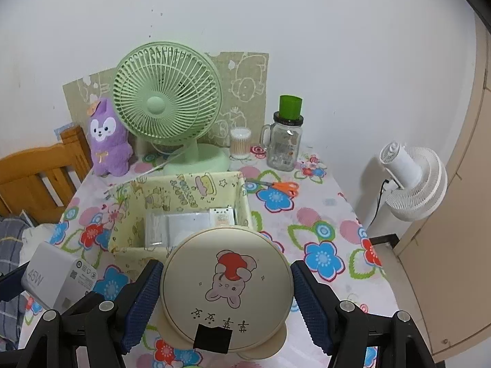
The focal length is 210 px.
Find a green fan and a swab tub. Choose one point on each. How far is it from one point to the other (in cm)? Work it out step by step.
Green fan: pixel (167, 108), depth: about 31.8 cm
Swab tub: pixel (240, 142), depth: about 52.6 cm
Offset in the image plane: about 13.7 cm
Depth offset = 52.6 - 31.8 = 20.8 cm
Straight-line distance = sqrt(offset in the image plane^2 + depth offset^2) = sqrt(13.7^2 + 20.8^2) = 24.9 cm
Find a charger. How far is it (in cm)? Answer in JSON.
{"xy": [56, 276], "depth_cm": 9.8}
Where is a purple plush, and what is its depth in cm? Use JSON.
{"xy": [109, 139], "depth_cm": 46.6}
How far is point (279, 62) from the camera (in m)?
0.447
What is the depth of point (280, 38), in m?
0.396
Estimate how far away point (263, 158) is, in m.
0.565
